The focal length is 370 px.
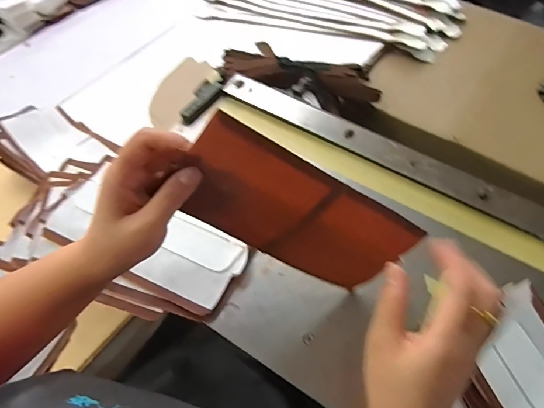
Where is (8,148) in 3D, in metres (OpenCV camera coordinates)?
(-0.431, -0.091, 0.618)

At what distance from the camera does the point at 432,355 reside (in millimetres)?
219

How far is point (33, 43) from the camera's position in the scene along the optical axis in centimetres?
92.1

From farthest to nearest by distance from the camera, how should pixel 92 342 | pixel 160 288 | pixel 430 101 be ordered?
pixel 430 101, pixel 92 342, pixel 160 288

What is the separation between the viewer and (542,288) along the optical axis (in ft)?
1.263

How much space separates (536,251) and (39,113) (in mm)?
789

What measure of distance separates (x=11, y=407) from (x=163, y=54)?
0.829m

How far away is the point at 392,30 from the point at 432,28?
10.0 centimetres

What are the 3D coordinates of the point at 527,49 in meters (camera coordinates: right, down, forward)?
(0.564, -0.341, 0.789)

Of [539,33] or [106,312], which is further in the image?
[539,33]

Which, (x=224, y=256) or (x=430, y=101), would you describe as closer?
(x=224, y=256)

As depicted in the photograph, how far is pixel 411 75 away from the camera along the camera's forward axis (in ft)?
2.636

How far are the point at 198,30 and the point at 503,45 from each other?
0.714 m

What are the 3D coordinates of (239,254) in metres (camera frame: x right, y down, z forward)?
(-0.035, 0.056, 0.406)

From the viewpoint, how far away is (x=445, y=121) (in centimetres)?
76.6

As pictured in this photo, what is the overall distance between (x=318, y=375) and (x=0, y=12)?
1064 millimetres

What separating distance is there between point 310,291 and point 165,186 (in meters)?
0.212

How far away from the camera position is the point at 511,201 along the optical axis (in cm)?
42.4

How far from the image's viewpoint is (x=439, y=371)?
217mm

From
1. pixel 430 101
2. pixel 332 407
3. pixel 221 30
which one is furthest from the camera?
pixel 221 30

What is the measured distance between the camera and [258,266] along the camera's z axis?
413 millimetres

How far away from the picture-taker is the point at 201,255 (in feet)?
1.332

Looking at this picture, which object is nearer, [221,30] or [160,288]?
[160,288]
